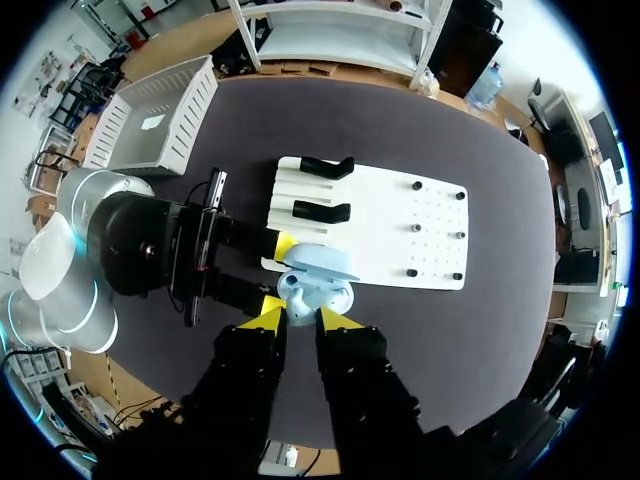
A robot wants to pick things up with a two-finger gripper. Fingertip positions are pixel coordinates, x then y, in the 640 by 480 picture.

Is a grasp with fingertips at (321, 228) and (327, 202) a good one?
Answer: Yes

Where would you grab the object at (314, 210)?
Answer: [[319, 231], [322, 198]]

